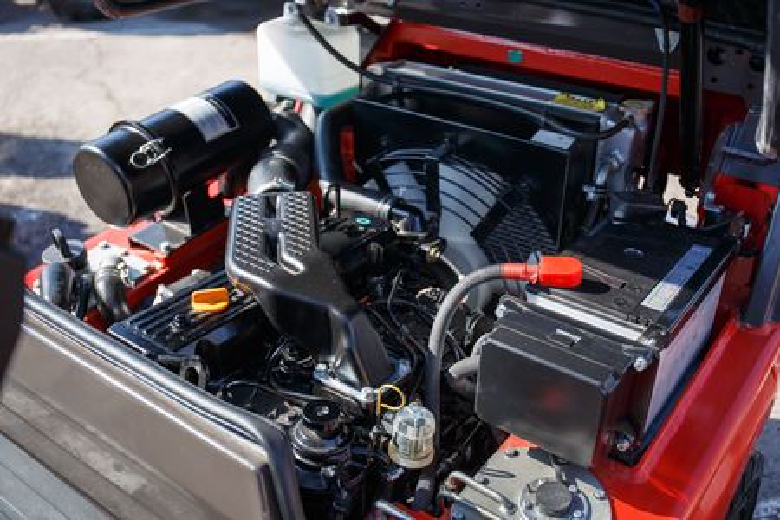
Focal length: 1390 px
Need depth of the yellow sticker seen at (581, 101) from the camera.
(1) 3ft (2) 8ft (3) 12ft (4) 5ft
2
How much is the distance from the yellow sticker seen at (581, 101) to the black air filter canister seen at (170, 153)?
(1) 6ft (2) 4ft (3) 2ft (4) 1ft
3
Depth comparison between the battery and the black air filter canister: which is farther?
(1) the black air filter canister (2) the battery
1
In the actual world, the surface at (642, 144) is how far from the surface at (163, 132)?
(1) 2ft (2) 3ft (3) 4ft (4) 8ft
2
